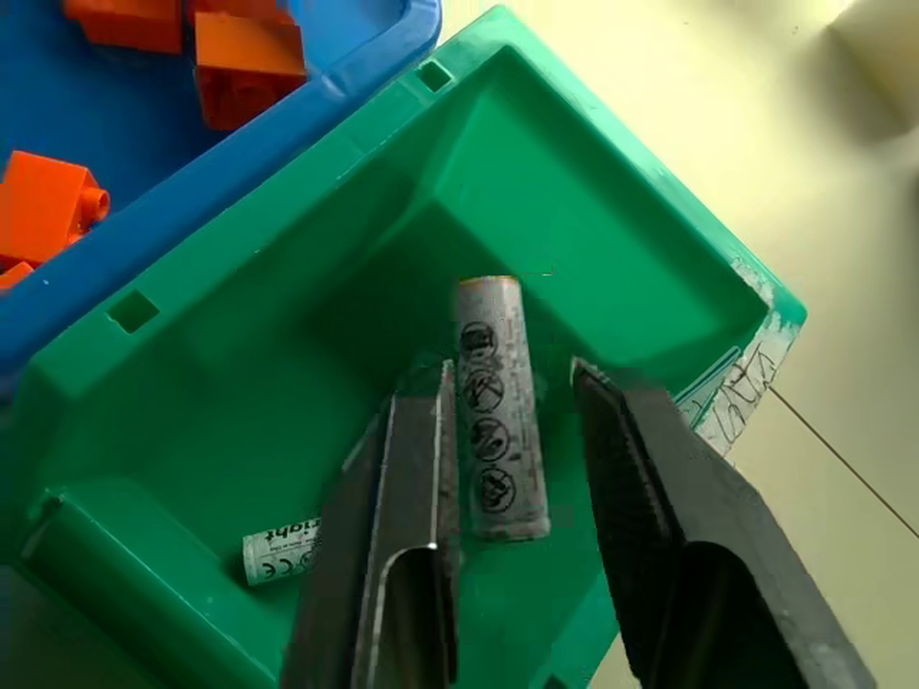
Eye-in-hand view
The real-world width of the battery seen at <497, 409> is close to 1.6 centimeters.
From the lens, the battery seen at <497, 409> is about 12.6 centimeters away.
